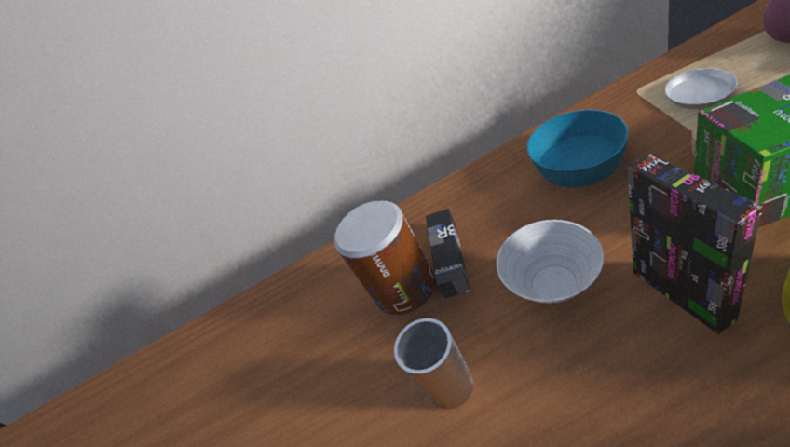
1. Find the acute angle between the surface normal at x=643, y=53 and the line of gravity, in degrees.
90
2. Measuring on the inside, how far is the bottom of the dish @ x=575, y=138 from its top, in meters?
0.032
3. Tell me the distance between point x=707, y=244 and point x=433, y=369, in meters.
0.211
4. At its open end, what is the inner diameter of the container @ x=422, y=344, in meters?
0.043
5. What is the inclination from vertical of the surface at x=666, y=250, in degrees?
0
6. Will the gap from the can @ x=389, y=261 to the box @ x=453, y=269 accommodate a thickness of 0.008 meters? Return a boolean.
False
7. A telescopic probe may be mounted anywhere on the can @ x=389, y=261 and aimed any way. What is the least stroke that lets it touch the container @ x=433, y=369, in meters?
0.067
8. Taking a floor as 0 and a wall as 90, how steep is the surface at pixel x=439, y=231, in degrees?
0
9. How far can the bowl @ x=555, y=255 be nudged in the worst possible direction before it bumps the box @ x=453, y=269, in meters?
0.042
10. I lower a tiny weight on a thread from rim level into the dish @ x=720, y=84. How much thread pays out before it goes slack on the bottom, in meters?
0.008
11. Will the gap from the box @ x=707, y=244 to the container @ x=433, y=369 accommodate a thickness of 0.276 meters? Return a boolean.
False
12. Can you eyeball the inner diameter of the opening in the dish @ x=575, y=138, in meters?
0.106
